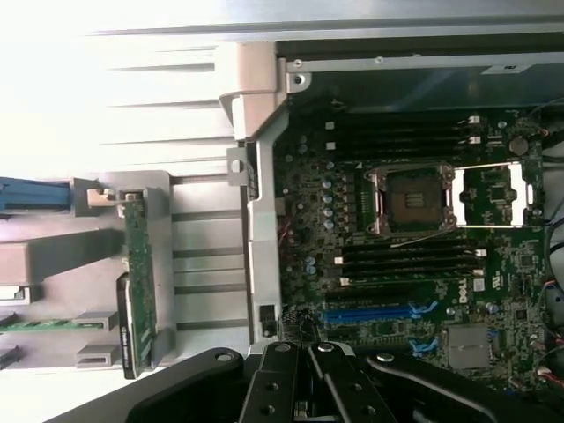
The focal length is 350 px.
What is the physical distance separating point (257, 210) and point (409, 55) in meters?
0.133

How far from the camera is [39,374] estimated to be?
378mm

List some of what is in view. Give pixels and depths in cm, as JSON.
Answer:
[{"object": "motherboard", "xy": [397, 263], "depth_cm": 36.2}, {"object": "gpu", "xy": [138, 263], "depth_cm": 30.8}, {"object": "narrow green memory stick", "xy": [53, 324], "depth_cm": 34.8}]

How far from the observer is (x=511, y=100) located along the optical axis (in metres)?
0.339

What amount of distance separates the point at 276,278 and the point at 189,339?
8.71 inches

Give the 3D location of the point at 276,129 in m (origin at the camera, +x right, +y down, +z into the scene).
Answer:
(-0.003, -0.055, 0.221)

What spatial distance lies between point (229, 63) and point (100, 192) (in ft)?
0.431

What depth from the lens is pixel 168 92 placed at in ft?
1.212

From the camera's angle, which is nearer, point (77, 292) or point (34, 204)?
point (34, 204)

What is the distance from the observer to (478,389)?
84 mm

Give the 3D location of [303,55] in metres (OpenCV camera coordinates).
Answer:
(0.013, -0.096, 0.207)

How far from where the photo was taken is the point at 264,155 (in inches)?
8.74

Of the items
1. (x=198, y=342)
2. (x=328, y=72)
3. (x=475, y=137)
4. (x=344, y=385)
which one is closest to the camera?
(x=344, y=385)

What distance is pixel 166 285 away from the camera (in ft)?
1.234

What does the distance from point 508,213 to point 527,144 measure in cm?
7.5

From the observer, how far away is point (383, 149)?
36.0 cm

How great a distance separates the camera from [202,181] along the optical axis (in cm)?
37.5

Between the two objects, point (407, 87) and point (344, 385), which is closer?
point (344, 385)
